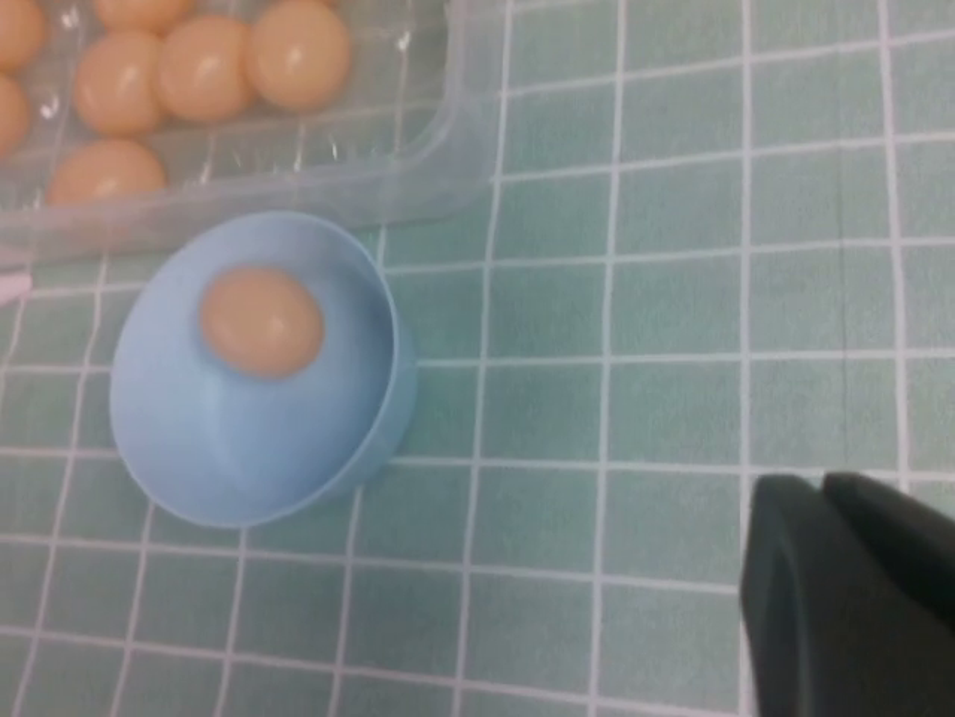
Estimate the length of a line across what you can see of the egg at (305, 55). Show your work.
Real size ~ 4.2 cm
Edges: (246, 55), (349, 55)
Size in the image = 349 - 246 = 103 px
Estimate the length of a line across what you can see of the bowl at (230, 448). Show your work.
Real size ~ 11.6 cm
Edges: (112, 425), (396, 313)
Size in the image = sqrt((396 - 112)**2 + (425 - 313)**2) = 305 px
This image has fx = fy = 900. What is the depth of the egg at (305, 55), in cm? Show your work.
Depth = focal length * real size / size in the image = 900 * 4.2 / 103 = 36.7 cm
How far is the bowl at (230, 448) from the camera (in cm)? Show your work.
Depth = focal length * real size / size in the image = 900 * 11.6 / 305 = 34.2 cm
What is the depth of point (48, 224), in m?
0.377
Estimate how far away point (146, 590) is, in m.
0.376
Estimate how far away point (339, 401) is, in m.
0.363
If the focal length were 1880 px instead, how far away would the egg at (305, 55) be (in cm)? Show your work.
Depth = focal length * real size / size in the image = 1880 * 4.2 / 103 = 76.7 cm
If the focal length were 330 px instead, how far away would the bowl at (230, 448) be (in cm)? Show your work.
Depth = focal length * real size / size in the image = 330 * 11.6 / 305 = 12.6 cm
